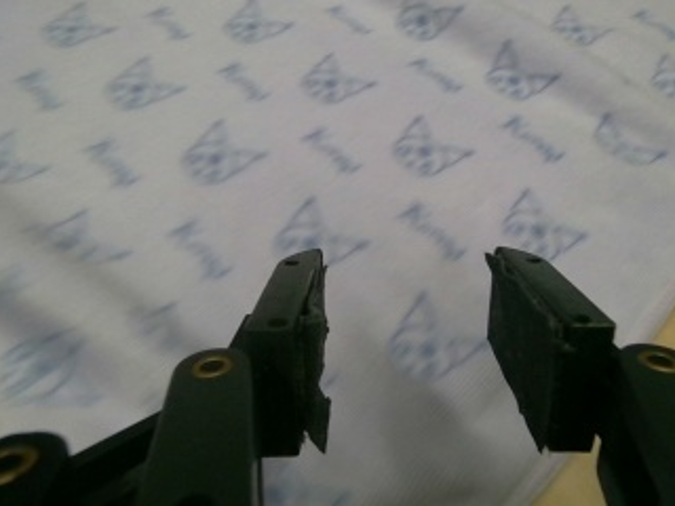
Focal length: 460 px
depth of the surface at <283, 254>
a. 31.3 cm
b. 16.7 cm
b. 16.7 cm
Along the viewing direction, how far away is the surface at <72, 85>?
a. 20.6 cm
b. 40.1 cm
a. 20.6 cm
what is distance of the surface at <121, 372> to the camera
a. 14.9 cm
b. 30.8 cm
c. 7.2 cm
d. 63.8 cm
a. 14.9 cm
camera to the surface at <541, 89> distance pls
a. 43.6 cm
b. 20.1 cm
b. 20.1 cm
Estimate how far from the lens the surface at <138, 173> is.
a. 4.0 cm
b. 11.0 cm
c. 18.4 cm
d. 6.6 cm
c. 18.4 cm
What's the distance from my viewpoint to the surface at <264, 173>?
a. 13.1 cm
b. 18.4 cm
b. 18.4 cm
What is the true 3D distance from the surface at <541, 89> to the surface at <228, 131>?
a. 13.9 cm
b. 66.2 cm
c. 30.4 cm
a. 13.9 cm
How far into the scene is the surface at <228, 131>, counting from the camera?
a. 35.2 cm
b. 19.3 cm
b. 19.3 cm
